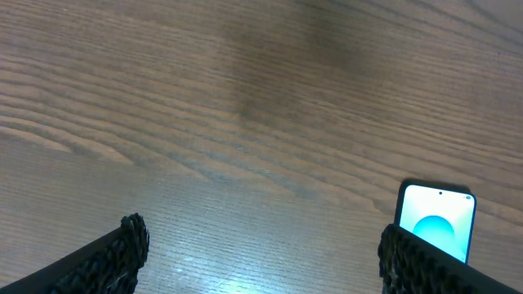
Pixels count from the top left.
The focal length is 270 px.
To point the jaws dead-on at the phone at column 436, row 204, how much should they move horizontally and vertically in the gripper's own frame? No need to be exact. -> right 17 centimetres, then down 9 centimetres
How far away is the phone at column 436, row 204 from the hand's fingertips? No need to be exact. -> 24 centimetres
